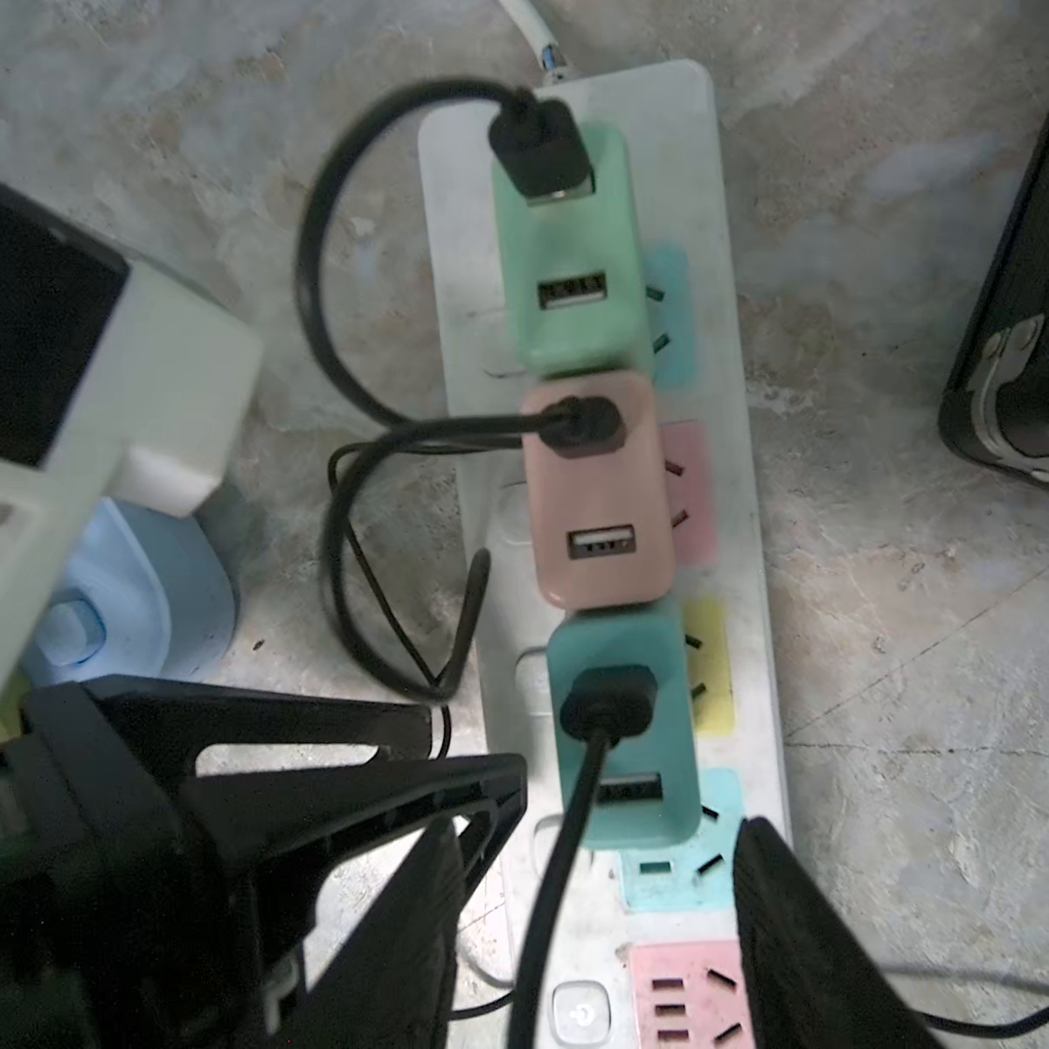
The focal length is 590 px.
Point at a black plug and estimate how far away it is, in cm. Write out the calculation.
Pixel: (540, 150)
Opposite edges: (499, 162), (576, 126)
Size in pixels = √((576 − 499)² + (162 − 126)²) = 85 px
Actual size ≈ 1.3 cm
Distance from the camera = focal length × actual size / size in pixels = 590 × 1.3 / 85 = 9.0 cm
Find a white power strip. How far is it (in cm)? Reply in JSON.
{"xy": [656, 103], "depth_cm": 14.9}
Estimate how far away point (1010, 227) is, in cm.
16.0
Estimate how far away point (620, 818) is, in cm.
10.7
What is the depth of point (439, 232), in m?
0.155
